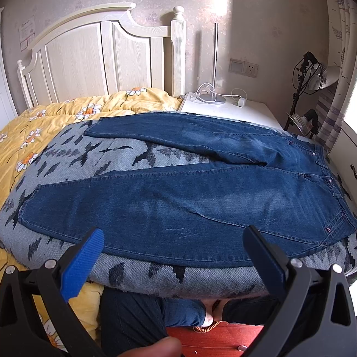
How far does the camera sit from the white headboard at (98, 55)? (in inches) The camera sees the white headboard at (98, 55) at a depth of 30.6 inches.
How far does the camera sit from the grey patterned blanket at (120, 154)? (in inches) The camera sees the grey patterned blanket at (120, 154) at a depth of 17.5 inches.
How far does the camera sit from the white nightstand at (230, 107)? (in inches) The camera sees the white nightstand at (230, 107) at a depth of 31.3 inches.
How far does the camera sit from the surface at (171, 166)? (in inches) The camera sees the surface at (171, 166) at a depth of 16.0 inches.
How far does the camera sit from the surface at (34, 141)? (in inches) The camera sees the surface at (34, 141) at a depth of 25.5 inches.
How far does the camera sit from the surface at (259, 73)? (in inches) The camera sees the surface at (259, 73) at a depth of 30.6 inches.
